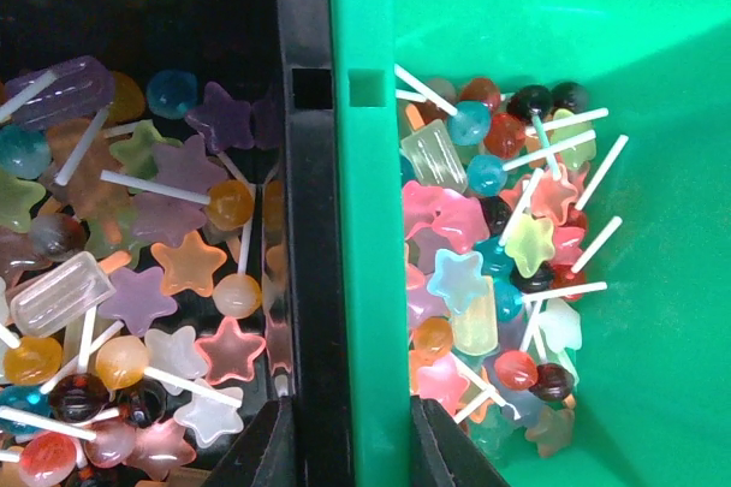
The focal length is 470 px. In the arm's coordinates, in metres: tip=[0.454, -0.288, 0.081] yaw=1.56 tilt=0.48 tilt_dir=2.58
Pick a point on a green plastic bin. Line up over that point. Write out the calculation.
Green plastic bin: at (639, 31)
Spot straight below the gripper: (354, 427)
Gap right in the picture ≈ 0.094 m
Gap up in the picture ≈ 0.099 m
Picture right, in the arm's axes = (cos(yaw), sin(yaw)) = (cos(1.56), sin(1.56)) = (0.011, 1.000)
Picture up, in the arm's axes = (-sin(yaw), cos(yaw)) = (-1.000, 0.011)
Move = gap right × picture right + gap up × picture up = 0.094 × (0.011, 1.000) + 0.099 × (-1.000, 0.011) = (-0.098, 0.095) m
Target = tip + move = (0.454, -0.288) + (-0.098, 0.095) = (0.356, -0.193) m
Length of the move = √((-0.098)² + 0.095²) = 0.136 m
Lined up before moving (within 0.02 m)? 0.136 ≥ 0.02, so no
